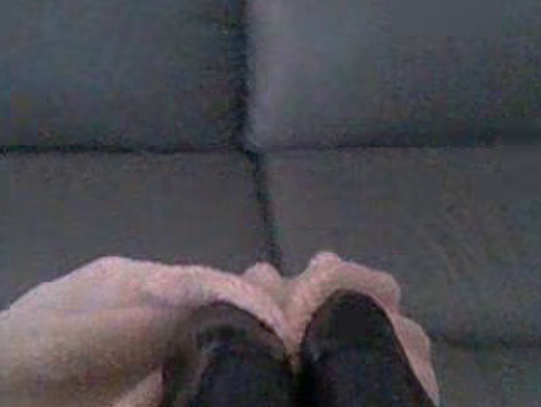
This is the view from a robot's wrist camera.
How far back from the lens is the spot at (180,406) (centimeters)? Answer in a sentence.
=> From where the picture was taken, the spot at (180,406) is about 6.9 centimetres away.
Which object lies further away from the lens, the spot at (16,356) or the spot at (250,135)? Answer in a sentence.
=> Between the spot at (250,135) and the spot at (16,356), the one that lies farther from the camera is the spot at (250,135).
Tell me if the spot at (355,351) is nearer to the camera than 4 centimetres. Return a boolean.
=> false
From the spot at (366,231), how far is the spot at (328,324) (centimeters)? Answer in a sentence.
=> The actual distance between the spot at (366,231) and the spot at (328,324) is close to 58.1 centimetres.
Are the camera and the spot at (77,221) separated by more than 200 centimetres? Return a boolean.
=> false
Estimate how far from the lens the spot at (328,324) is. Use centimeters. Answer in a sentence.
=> The distance from the camera to the spot at (328,324) is 8.5 centimetres.
